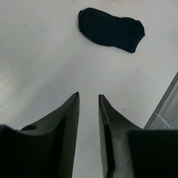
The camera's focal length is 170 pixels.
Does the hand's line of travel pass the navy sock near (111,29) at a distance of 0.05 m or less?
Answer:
no
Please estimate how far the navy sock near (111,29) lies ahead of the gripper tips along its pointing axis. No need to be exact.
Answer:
0.27 m
